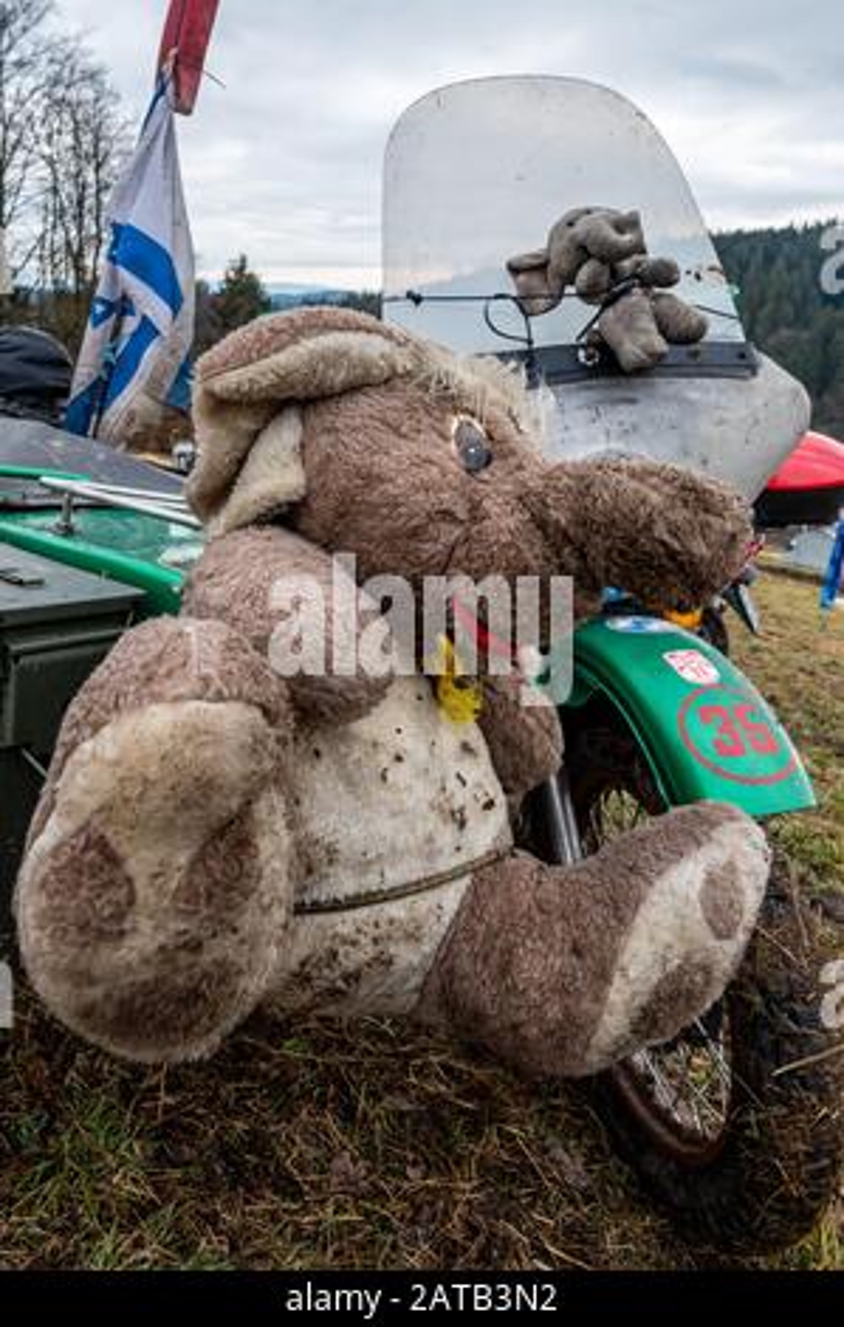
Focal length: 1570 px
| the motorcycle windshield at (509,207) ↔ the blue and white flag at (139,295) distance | 1.25 metres |
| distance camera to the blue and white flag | 3.16 metres |
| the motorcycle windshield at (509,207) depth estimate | 2.12 metres |
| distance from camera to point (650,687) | 1.56 metres |
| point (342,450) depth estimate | 1.34 metres |
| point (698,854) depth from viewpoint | 1.36 metres |
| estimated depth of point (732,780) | 1.49 metres |
